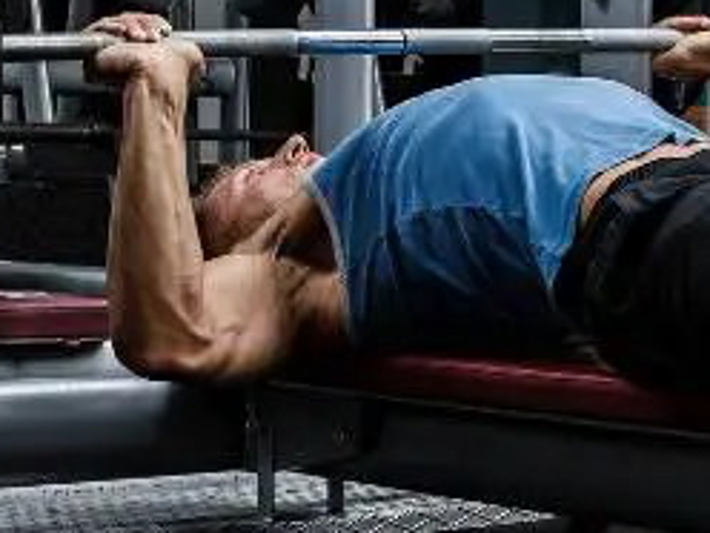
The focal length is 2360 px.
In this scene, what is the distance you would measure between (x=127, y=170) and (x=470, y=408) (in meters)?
0.38

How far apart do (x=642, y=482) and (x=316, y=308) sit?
0.45 metres

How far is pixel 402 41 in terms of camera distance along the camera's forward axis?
2.41 metres

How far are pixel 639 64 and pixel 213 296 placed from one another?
909 mm

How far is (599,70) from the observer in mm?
3068

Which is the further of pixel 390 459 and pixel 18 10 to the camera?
pixel 18 10

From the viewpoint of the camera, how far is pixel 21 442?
2631mm

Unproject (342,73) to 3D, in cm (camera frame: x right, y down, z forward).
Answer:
(-2, -24, 299)

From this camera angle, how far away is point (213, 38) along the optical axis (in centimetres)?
222

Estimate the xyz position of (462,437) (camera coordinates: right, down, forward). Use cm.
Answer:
(10, 16, 219)

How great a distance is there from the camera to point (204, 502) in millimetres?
2678

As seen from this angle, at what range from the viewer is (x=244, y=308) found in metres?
2.28

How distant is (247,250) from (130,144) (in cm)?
23

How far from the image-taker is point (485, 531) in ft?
8.60

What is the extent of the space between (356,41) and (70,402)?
57 cm

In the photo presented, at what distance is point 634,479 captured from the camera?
6.48 feet

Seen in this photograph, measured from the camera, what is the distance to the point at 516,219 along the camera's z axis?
2095 millimetres

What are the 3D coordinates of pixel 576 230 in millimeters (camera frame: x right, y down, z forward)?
(191, -31, 2024)

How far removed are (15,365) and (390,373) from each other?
0.71 metres
